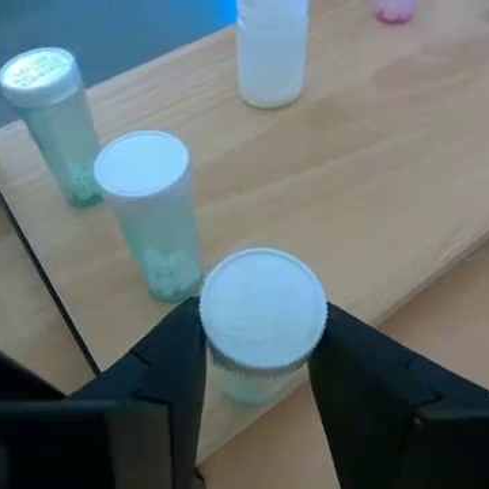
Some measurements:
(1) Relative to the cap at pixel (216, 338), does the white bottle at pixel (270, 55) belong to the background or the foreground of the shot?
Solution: The background
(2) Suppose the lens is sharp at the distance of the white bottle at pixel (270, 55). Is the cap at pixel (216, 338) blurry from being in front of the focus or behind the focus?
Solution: In front of the focus
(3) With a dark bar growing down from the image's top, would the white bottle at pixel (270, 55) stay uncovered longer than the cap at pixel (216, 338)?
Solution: No
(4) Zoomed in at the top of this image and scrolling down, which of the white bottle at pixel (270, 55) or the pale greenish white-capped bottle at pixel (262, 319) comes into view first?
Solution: The white bottle
